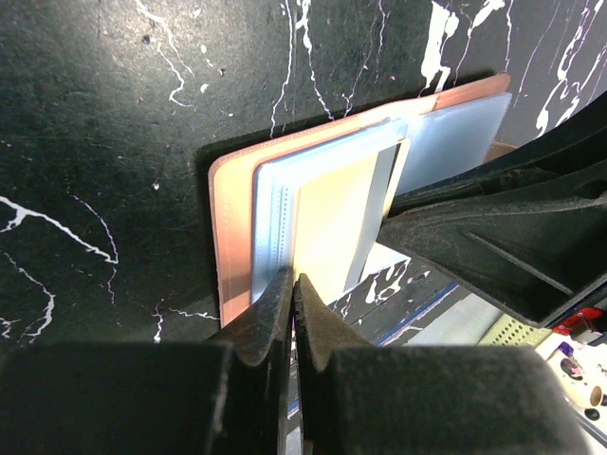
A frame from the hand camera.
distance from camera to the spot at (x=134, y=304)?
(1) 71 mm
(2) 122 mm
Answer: (2)
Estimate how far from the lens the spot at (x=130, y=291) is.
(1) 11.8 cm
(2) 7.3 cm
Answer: (1)
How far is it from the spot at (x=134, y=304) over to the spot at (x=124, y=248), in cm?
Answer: 2.5 cm
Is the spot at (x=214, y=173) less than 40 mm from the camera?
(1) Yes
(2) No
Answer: (2)
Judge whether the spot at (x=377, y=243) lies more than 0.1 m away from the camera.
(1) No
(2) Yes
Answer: (2)
